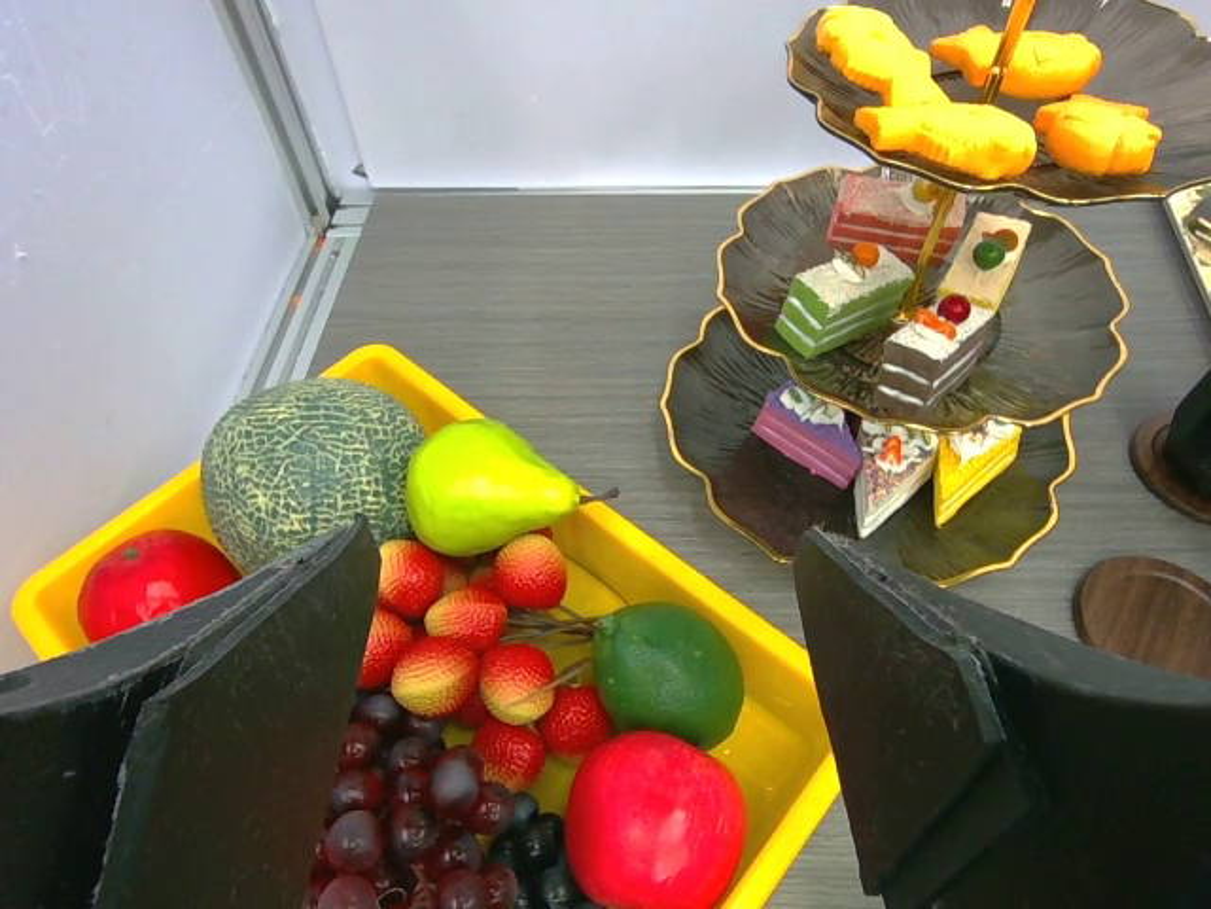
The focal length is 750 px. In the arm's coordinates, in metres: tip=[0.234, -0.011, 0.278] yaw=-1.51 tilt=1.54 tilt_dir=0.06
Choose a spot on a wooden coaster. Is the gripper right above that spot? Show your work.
Wooden coaster: pixel (1141, 606)
Spot straight below the gripper: (614, 793)
Offset right in the image ≈ 0.296 m
Offset up in the image ≈ 0.107 m
Image right, in the arm's axes = (cos(yaw), sin(yaw)) = (cos(-1.51), sin(-1.51)) = (0.061, -0.998)
Image up, in the arm's axes = (-sin(yaw), cos(yaw)) = (0.998, 0.061)
Move = offset right * image right + offset up * image up = 0.296 * (0.061, -0.998) + 0.107 * (0.998, 0.061) = (0.125, -0.289) m
Goal = tip + move = (0.234, -0.011) + (0.125, -0.289) = (0.359, -0.300) m
Length of the move = sqrt(0.125^2 + (-0.289)^2) = 0.315 m
Lined up (within 0.02 m)? 0.315 >= 0.02, so no
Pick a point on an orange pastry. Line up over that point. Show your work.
Orange pastry: pixel (977, 141)
Spot straight below the gripper: (614, 793)
Offset right in the image ≈ 0.133 m
Offset up in the image ≈ 0.166 m
Image right, in the arm's axes = (cos(yaw), sin(yaw)) = (cos(-1.51), sin(-1.51)) = (0.061, -0.998)
Image up, in the arm's axes = (-sin(yaw), cos(yaw)) = (0.998, 0.061)
Move = offset right * image right + offset up * image up = 0.133 * (0.061, -0.998) + 0.166 * (0.998, 0.061) = (0.174, -0.123) m
Goal = tip + move = (0.234, -0.011) + (0.174, -0.123) = (0.408, -0.134) m
Length of the move = sqrt(0.174^2 + (-0.123)^2) = 0.213 m
Lined up before moving (within 0.02 m)? 0.213 >= 0.02, so no
